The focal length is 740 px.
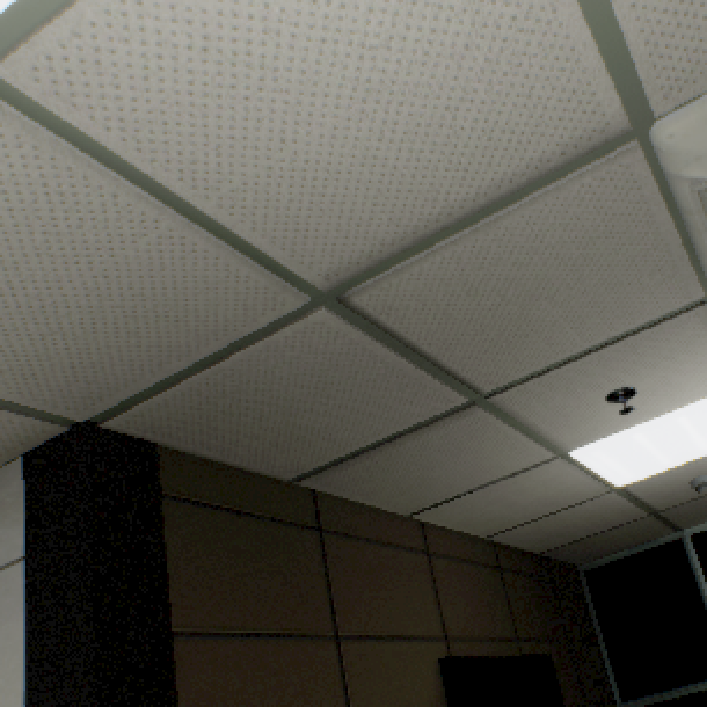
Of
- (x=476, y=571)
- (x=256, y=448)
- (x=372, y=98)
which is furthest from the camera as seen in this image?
(x=476, y=571)

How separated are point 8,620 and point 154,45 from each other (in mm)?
1939

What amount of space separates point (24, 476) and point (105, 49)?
5.61ft

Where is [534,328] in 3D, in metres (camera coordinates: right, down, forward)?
(0.65, -0.08, 2.56)

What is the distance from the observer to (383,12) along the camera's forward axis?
149 centimetres

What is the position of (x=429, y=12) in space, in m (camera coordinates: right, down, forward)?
(0.16, -0.64, 1.49)

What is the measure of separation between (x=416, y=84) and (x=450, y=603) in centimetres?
329

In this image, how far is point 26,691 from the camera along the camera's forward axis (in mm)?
2392

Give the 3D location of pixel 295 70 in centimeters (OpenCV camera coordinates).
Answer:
(-9, -54, 158)

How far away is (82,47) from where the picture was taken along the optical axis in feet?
4.93

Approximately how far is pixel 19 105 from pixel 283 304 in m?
0.83

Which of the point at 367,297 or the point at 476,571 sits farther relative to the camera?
the point at 476,571

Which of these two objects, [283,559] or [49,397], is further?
[283,559]

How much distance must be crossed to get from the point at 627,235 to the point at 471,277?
484 mm

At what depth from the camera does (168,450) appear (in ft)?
9.69

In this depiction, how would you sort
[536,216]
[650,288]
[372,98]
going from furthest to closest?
[650,288] → [536,216] → [372,98]

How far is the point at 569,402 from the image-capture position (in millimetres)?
3156

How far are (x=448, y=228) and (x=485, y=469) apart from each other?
77.3 inches

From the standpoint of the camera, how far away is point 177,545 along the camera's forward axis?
2766 mm

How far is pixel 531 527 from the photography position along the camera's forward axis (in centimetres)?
488

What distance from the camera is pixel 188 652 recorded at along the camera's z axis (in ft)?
8.47

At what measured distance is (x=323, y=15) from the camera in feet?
4.86

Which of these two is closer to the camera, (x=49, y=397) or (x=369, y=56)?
(x=369, y=56)
